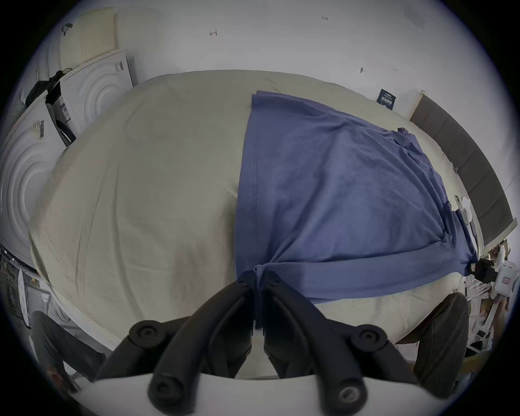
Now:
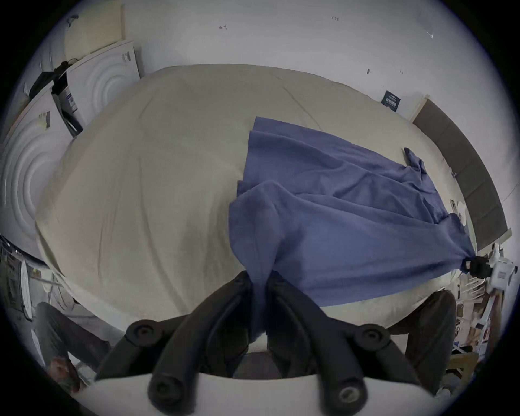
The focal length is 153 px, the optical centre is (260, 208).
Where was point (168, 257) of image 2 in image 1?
[135, 272]
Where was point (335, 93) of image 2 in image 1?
[328, 92]
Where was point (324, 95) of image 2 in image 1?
[317, 93]
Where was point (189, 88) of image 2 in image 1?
[176, 93]
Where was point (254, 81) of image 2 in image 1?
[242, 83]
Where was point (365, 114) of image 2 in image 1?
[361, 110]
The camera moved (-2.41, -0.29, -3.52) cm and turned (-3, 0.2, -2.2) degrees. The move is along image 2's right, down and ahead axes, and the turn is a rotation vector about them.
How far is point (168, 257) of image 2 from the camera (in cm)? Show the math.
In image 1: (135, 272)
Lens distortion: too large to triangulate
Estimated depth ~ 15.1 cm
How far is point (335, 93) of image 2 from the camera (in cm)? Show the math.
In image 1: (328, 92)
Lens distortion: too large to triangulate
Estimated depth ~ 50.2 cm
